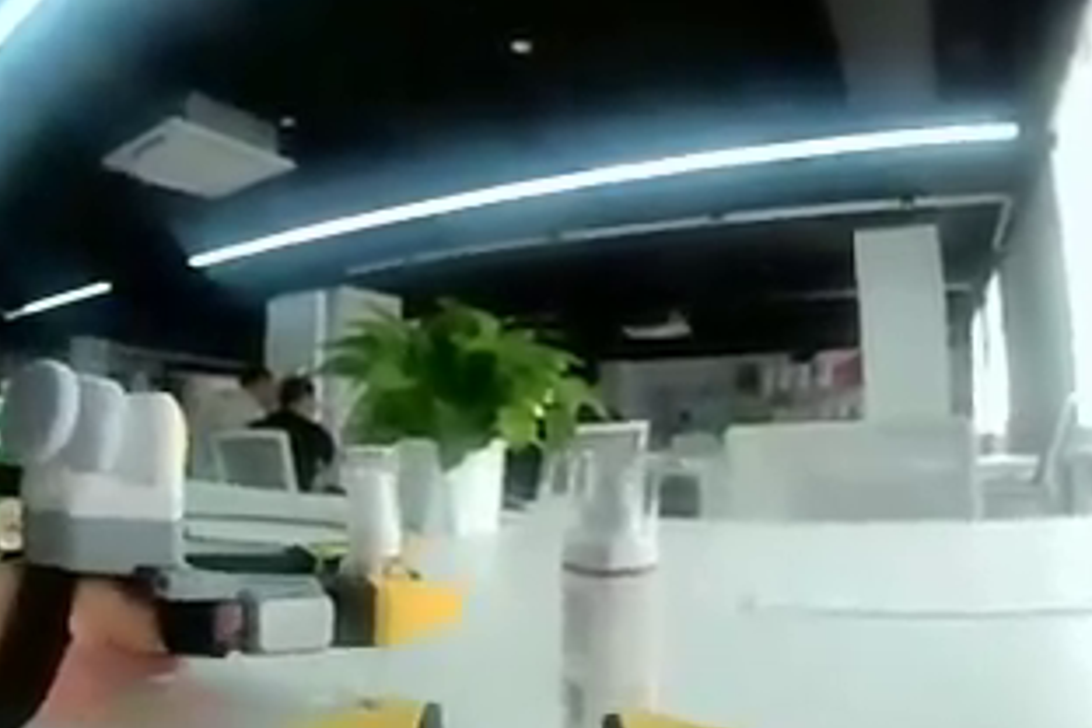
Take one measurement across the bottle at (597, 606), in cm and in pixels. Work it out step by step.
Physical size: about 3.3 cm
Opposite edges: (563, 605), (658, 608)
Apparent size = sqrt((658 - 563)^2 + (608 - 605)^2) = 95 px
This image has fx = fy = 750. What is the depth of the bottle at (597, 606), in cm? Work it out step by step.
Distance = focal length * physical size / apparent size = 750 * 3.3 / 95 = 26.1 cm
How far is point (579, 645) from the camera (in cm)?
24.8
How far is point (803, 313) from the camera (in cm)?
521.7
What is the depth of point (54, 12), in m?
2.551
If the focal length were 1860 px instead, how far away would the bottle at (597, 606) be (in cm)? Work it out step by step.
Distance = focal length * physical size / apparent size = 1860 * 3.3 / 95 = 64.6 cm
